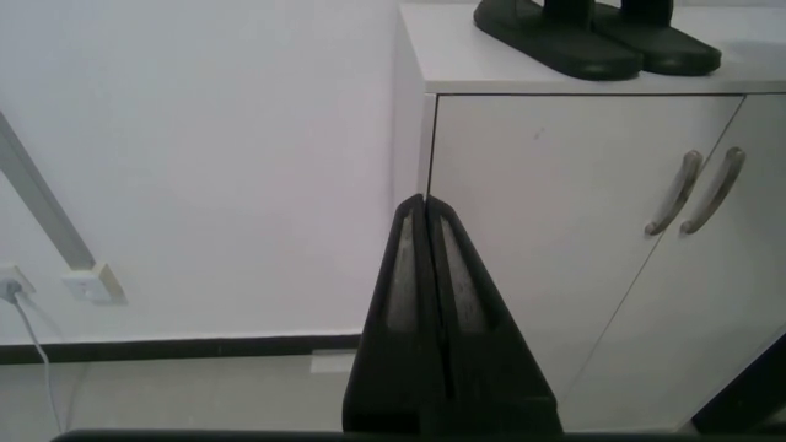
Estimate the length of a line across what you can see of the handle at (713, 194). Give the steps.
Physical size ≈ 8.8 cm
Endpoints: (689, 233), (741, 150)
Size in the image = √((741 − 689)² + (233 − 150)²) = 98 px
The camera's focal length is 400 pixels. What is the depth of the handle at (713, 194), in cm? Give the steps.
Depth = focal length × physical size / size in the image = 400 × 8.8 / 98 = 35.9 cm
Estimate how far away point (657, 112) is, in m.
0.304
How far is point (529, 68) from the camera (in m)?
0.296
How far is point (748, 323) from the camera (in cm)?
50.8
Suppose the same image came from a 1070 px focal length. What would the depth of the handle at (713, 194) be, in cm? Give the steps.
Depth = focal length × physical size / size in the image = 1070 × 8.8 / 98 = 96.1 cm
